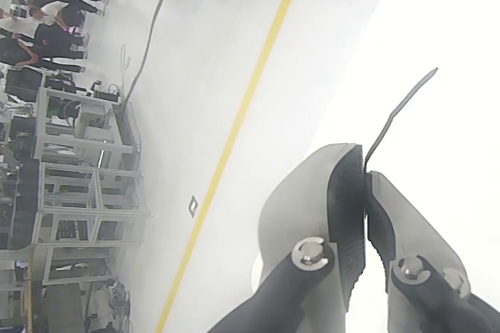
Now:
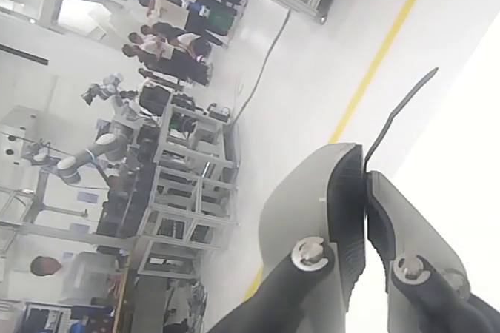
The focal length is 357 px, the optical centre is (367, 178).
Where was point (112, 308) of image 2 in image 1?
[21, 326]
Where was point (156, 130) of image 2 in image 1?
[31, 121]
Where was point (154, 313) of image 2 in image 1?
[72, 322]
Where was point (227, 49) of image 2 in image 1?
[104, 17]
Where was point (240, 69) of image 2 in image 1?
[124, 39]
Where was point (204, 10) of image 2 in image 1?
out of view
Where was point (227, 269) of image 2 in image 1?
[148, 263]
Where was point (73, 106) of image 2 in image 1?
out of view
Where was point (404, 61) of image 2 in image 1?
[307, 21]
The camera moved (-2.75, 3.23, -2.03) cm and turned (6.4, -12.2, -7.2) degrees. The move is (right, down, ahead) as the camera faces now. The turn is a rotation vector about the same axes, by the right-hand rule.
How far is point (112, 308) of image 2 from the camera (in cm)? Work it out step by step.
Same point in image 1: (21, 326)
Lens distortion: too large to triangulate
Depth ≈ 378.5 cm
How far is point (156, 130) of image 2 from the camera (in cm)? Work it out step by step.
Same point in image 1: (31, 121)
Lens distortion: too large to triangulate
Depth ≈ 377.8 cm
